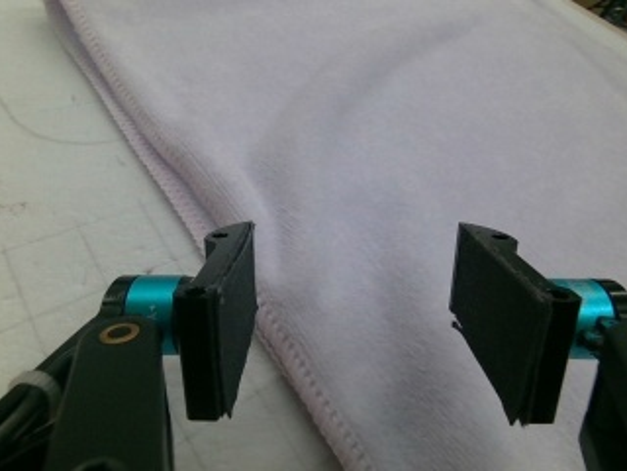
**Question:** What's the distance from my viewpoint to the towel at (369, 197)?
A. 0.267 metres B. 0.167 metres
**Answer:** B.

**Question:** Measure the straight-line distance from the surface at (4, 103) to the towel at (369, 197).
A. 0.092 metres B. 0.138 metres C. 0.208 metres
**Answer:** B.

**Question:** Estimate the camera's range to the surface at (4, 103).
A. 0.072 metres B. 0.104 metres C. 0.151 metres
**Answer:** C.

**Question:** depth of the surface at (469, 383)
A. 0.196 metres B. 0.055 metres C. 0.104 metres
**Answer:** C.

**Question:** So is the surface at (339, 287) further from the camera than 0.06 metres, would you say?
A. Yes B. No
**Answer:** A.

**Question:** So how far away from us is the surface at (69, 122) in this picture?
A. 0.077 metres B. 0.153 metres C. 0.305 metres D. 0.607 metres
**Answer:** B.

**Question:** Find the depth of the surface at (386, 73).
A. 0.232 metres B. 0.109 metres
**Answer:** A.

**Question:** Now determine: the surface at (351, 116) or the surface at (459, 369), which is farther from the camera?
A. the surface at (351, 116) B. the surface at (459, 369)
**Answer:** A.

